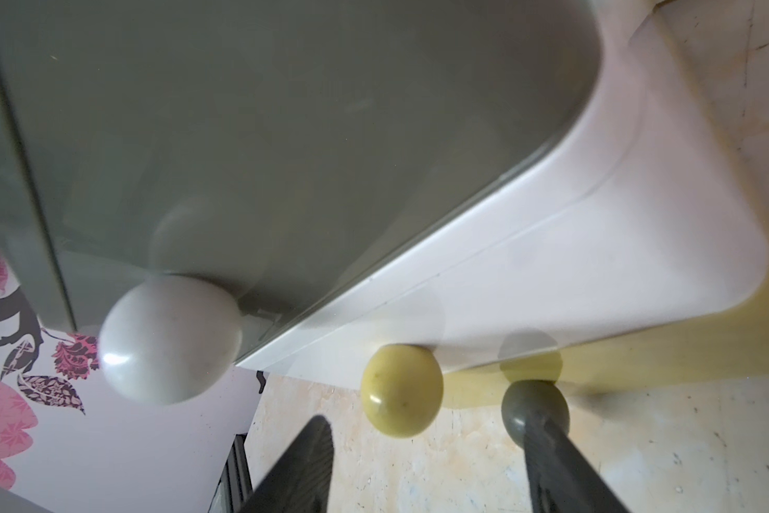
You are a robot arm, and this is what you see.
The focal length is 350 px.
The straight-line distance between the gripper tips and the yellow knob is 2.2 cm.
